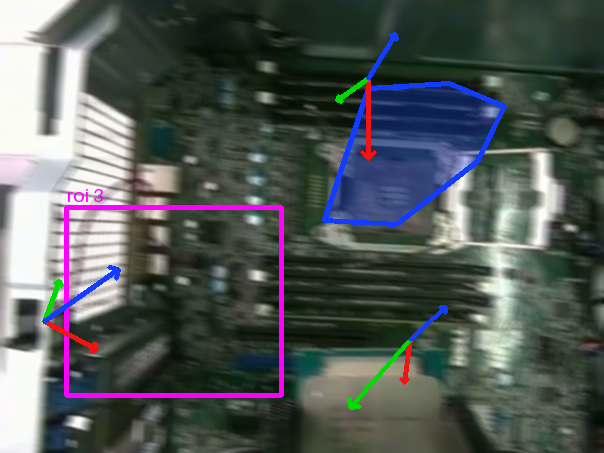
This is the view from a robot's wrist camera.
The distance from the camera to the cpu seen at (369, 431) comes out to 5.9 in.
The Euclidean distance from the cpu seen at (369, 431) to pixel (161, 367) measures 8.0 in.
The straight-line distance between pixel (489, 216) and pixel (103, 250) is 9.5 in.
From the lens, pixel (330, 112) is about 13.6 in away.
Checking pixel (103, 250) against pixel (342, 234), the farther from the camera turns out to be pixel (342, 234).
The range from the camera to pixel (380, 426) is 5.9 in.
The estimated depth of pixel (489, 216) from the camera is 13.5 in.
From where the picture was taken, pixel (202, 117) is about 13.7 in away.
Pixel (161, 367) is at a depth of 12.7 in.
